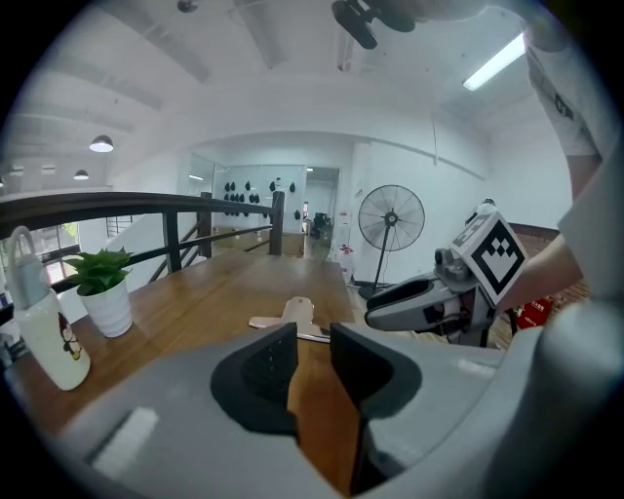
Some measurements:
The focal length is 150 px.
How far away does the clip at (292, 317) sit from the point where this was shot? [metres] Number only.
0.27

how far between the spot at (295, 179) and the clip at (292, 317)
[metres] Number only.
3.94

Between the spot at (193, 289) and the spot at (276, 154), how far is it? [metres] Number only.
4.04

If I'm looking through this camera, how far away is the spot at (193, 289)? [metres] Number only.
0.34

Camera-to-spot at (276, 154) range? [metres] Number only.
3.33

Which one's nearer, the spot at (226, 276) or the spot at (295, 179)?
spot at (226, 276)

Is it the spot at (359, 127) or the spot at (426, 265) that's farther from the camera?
spot at (426, 265)

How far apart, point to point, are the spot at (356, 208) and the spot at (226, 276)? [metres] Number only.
2.52

